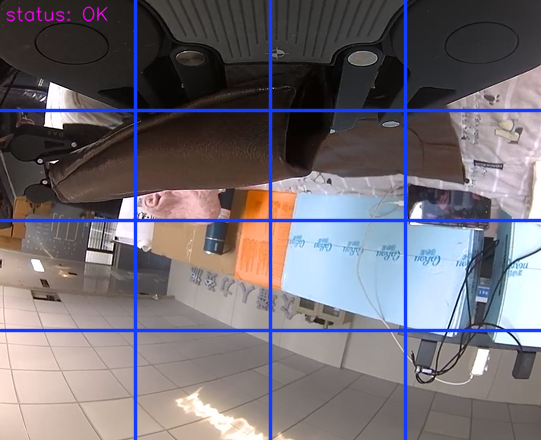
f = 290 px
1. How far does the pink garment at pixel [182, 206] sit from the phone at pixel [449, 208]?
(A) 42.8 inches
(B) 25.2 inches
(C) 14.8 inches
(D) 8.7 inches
(B) 25.2 inches
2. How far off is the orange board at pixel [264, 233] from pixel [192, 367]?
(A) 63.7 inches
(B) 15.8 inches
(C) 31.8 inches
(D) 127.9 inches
(D) 127.9 inches
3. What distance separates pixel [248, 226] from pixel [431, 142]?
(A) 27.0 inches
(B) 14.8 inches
(A) 27.0 inches
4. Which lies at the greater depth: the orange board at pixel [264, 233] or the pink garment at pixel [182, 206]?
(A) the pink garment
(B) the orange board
(B) the orange board
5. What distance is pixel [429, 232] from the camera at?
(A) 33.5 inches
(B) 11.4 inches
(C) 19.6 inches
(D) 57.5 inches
(C) 19.6 inches
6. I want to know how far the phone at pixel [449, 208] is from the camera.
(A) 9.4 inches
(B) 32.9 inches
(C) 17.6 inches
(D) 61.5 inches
(C) 17.6 inches
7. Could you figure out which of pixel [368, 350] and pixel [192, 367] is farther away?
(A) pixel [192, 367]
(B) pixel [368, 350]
(B) pixel [368, 350]
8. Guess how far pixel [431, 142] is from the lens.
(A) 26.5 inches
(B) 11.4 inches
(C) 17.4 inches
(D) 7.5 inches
(B) 11.4 inches
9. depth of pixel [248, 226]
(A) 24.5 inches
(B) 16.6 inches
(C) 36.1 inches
(C) 36.1 inches
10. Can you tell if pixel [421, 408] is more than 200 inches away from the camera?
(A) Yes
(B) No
(B) No
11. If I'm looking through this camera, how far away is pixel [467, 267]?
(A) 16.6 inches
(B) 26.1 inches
(A) 16.6 inches
